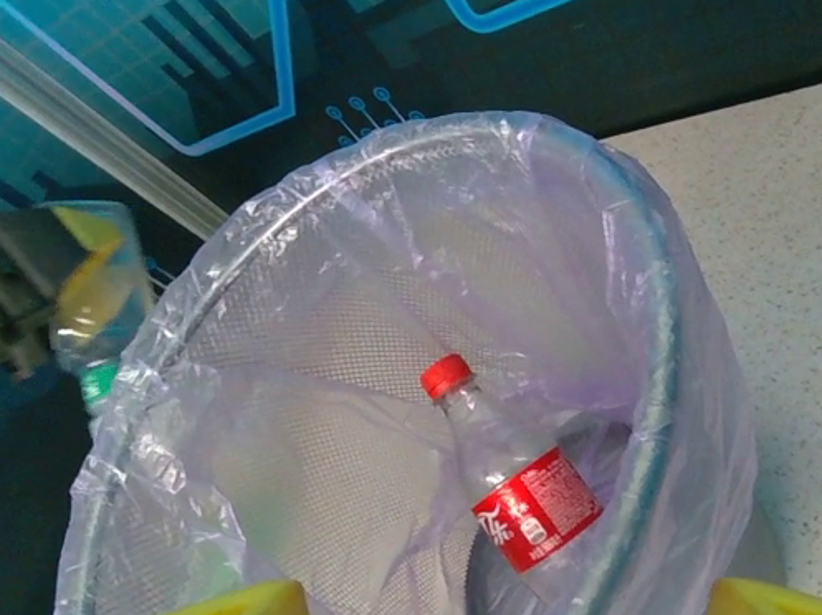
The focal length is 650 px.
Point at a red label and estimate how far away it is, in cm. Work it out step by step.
Position in the image: (544, 506)
Opposite edges: (494, 542), (582, 480)
Size in pixels = √((582 − 494)² + (542 − 480)²) = 108 px
Real size ≈ 5.9 cm
Depth = focal length × real size ÷ size in pixels = 650 × 5.9 ÷ 108 = 35.5 cm
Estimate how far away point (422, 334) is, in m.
0.366
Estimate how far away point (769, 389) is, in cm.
43.6
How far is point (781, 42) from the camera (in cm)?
51.9
